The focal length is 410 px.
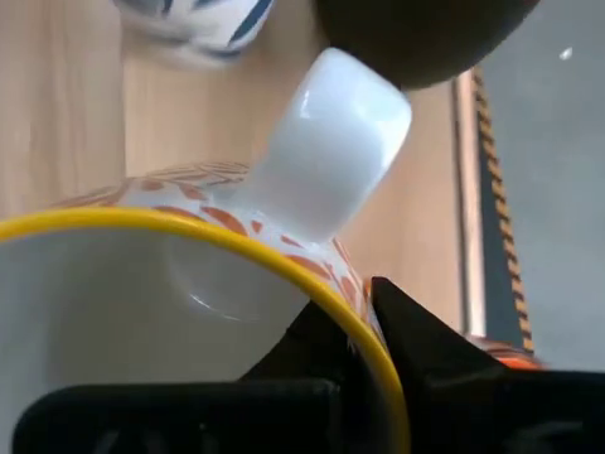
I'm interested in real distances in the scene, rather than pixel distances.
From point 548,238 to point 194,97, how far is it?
1.387 metres

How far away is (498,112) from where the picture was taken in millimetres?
1273

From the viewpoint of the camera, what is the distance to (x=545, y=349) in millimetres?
1295

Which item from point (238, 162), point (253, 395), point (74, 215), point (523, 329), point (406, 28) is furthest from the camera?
point (523, 329)

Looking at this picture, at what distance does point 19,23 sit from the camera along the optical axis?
0.820 ft

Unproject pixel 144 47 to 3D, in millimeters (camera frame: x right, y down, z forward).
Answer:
(-85, -97, 222)

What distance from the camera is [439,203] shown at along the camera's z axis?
0.255m

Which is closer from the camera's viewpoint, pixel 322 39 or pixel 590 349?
pixel 322 39

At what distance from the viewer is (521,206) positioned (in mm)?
1283

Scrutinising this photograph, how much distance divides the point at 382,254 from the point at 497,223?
3.775 ft

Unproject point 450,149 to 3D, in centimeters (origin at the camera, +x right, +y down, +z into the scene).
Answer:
(9.5, -4.9, 25.6)

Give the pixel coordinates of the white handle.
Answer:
[329,126]

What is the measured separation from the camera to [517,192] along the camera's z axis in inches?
50.43

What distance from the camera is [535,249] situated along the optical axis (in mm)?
1292

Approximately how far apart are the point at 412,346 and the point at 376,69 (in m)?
0.174

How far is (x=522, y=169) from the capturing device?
1.286m

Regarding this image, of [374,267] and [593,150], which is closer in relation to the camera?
[374,267]

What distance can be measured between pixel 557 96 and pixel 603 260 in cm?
57.7
